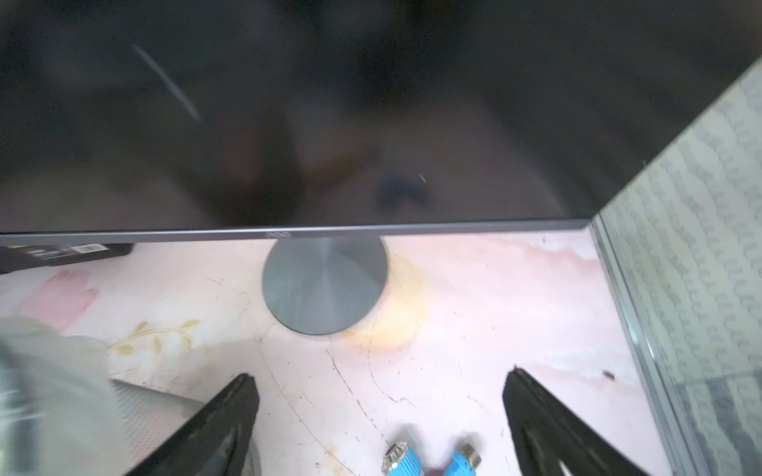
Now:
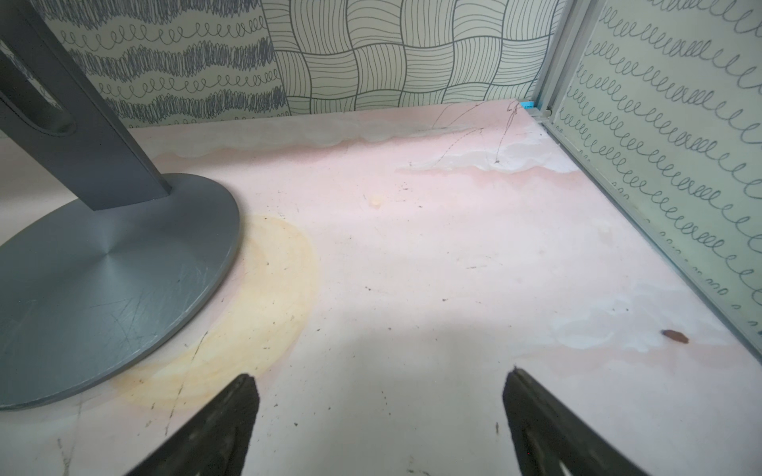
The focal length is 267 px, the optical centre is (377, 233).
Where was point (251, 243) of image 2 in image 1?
[391, 271]
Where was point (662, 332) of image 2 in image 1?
[603, 371]
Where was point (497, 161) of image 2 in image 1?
[543, 240]
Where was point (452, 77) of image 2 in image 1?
hidden
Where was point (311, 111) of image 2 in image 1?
hidden
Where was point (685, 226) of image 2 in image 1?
[660, 311]
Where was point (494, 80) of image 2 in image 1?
hidden
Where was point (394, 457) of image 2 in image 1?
[462, 390]
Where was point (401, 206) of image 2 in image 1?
[476, 263]
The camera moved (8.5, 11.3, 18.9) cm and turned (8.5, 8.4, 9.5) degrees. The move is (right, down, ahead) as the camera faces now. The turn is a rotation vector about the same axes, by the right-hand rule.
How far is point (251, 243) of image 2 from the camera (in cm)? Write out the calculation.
Match in image 1: (391, 271)
Lens distortion: small
Without the rotation = (391, 271) rotated by (-8.5, -8.4, -9.5) degrees = (361, 313)
Shift in x = 361 − 251 = 110 px
Pixels from centre = 361 − 377 = -16 px
Depth = (focal length × move right − pixels from centre × move ahead) ÷ shift = (267 × 8.5 − (-16) × 18.9) ÷ 110 = (2269.5 − (-302.4)) ÷ 110 = 2571.9 ÷ 110 = 23.4 cm
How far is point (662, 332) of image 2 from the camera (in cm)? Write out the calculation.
Match in image 1: (603, 371)
Lens distortion: small, but non-square pixels can throw off triangulation
Estimated depth ≈ 17.2 cm
